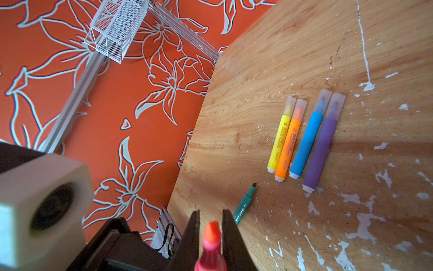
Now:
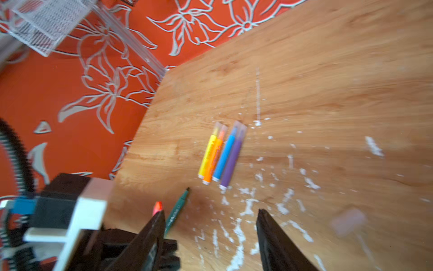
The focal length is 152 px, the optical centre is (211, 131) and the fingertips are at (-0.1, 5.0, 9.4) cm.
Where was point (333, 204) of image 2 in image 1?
out of view
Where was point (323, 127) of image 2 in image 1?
out of view
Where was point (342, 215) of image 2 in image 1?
out of view
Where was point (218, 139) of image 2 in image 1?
[293, 120]
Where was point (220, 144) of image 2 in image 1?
[298, 126]
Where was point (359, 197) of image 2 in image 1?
out of view
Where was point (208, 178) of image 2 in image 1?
[282, 174]
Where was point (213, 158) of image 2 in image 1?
[287, 146]
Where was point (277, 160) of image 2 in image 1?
[428, 148]
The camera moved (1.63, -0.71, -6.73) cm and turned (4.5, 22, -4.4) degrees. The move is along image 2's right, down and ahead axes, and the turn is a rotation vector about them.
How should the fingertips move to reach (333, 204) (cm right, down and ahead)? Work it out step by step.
Same point in image 1: out of view, so can't triangulate
Depth ≈ 19.9 cm
Right of the camera ≈ 16.1 cm
Down from the camera ≈ 9.0 cm
Offset = (right, down, depth) - fingertips = (16.1, 9.0, 19.9) - (-0.1, 5.0, 9.4) = (16.2, 4.0, 10.5) cm
Is that point where the fingertips would close? no
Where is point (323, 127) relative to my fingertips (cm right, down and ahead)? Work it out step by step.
Same point in image 1: out of view, so can't triangulate
Depth ≈ 24.9 cm
Right of the camera = (x - centre x) · depth / focal length = (323 - 211) · 24.9 / 152 = 18.3 cm
Down from the camera = (y - centre y) · depth / focal length = (127 - 131) · 24.9 / 152 = -0.7 cm
Offset = (right, down, depth) - fingertips = (18.3, -0.7, 24.9) - (-0.1, 5.0, 9.4) = (18.4, -5.7, 15.5) cm
Is that point where the fingertips would close? no
